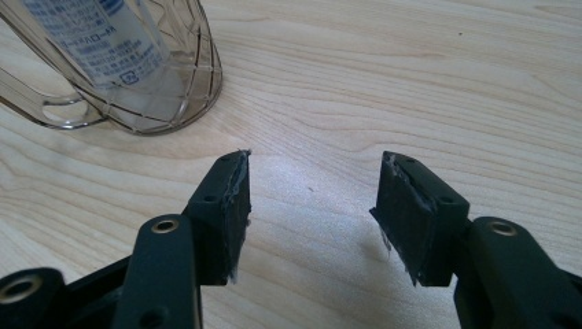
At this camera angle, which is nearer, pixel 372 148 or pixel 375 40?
pixel 372 148

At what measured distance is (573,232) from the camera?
11.1 centimetres

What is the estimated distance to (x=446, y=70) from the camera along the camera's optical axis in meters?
0.160

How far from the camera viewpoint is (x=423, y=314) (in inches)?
4.04

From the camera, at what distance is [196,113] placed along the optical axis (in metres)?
0.159

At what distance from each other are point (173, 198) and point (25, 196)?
0.259 feet

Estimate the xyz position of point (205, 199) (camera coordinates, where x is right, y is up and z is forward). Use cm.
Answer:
(-2.1, -0.9, 7.3)

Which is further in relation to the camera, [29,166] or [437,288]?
[29,166]

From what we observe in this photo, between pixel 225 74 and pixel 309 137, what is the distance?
70 millimetres

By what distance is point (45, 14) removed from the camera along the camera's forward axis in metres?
0.099

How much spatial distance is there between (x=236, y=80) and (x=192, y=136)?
0.144 feet

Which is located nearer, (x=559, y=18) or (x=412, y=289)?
(x=412, y=289)

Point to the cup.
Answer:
(129, 67)

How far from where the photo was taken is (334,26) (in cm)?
19.1

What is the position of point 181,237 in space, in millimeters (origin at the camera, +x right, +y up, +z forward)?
(-23, -16, 63)

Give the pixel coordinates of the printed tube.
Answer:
[96, 37]

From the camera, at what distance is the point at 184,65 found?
13.7cm

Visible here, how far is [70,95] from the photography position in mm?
177

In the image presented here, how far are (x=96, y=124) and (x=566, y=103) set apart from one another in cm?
24.2
